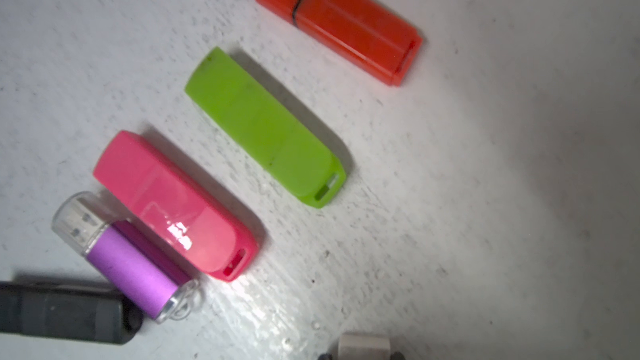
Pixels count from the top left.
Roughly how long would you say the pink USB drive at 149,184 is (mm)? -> Roughly 57 mm.
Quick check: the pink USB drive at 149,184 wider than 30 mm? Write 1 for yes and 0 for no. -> 0
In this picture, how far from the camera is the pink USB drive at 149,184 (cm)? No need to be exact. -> Depth: 9 cm.
